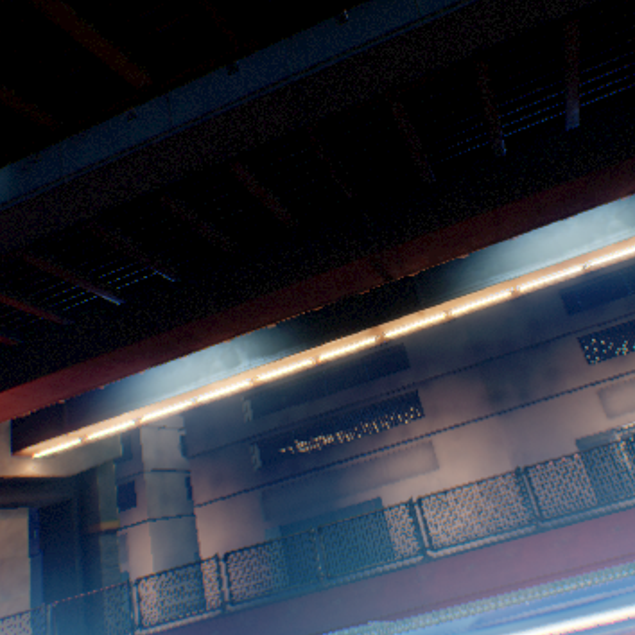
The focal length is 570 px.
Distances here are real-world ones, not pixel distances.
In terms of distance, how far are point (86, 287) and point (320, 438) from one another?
2408 centimetres

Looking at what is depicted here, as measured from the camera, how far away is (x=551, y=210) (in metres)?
13.4

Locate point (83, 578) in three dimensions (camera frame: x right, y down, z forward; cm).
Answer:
(-968, 1093, 2656)

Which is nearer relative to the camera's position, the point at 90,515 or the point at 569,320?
the point at 90,515

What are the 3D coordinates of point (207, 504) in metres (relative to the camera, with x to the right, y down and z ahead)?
(-6.56, 11.50, 37.70)

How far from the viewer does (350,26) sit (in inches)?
439

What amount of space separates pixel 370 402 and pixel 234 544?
1178 centimetres

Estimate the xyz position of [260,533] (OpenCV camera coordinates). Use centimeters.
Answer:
(-309, 1274, 3587)

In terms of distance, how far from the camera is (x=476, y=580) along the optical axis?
1185 centimetres

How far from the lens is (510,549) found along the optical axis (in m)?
11.7

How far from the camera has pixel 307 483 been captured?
117ft

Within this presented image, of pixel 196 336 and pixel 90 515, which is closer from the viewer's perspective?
pixel 196 336

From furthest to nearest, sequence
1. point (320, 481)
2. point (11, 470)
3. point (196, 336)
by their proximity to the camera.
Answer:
point (320, 481), point (11, 470), point (196, 336)

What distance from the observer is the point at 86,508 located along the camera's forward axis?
1077 inches

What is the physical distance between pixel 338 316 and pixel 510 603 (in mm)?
12428

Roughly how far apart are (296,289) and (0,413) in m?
10.4

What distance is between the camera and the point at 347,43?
11.1 meters

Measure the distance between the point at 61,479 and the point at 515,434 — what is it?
73.6 feet

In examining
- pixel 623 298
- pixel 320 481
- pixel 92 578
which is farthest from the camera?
pixel 320 481

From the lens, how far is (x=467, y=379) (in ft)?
109

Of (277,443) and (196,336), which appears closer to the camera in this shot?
(196,336)

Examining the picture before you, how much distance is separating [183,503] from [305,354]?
2635cm

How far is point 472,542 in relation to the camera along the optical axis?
2920 cm
